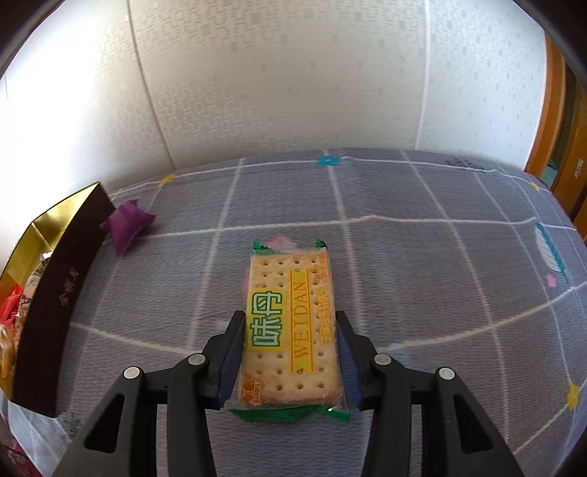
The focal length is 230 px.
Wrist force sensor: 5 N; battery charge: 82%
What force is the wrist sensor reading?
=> The wrist force sensor reads 5 N.
What's the 3D distance pixel (265, 400) to pixel (233, 355)?
=> 26 millimetres
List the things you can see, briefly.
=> Gripper, cracker packet, purple object, open box, grey surface, pale wall
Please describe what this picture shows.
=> A black two-fingered gripper is at a packet of crackers over a grey surface, with a small purple object and an open box off to the left.
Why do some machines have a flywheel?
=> A flywheel stores rotational energy, which helps keep the machine's speed steady.
What's the depth of the point located at (127, 224) in this frame?
=> 172 millimetres
Estimate the distance from the camera to the cracker packet located at (290, 327).
=> 107 millimetres
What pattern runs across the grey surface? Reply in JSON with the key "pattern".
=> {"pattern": "grid of pale lines"}
Guess how far pixel (220, 167) is from the lens.
=> 253 millimetres
